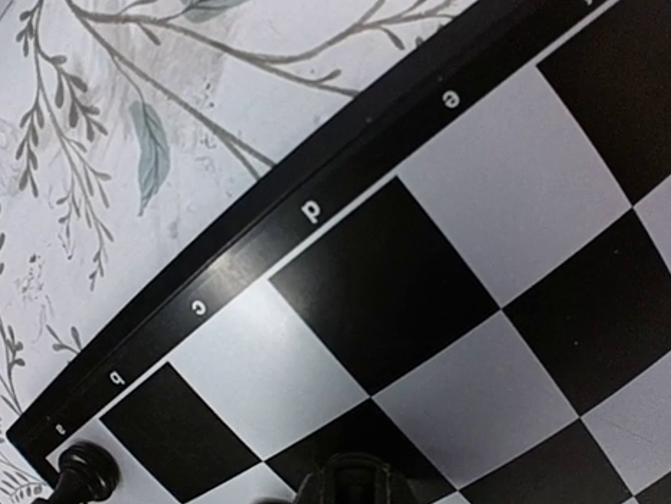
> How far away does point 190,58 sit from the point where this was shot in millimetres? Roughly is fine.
102 mm
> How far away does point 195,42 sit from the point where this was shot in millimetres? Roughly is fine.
101 mm
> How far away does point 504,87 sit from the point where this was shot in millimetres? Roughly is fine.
78 mm
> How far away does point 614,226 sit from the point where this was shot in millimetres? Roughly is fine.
80 mm
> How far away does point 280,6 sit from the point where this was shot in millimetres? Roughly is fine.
97 mm
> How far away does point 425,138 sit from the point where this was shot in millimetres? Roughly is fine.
83 mm
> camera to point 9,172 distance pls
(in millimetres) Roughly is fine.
118 mm
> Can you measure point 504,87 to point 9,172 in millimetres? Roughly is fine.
128 mm
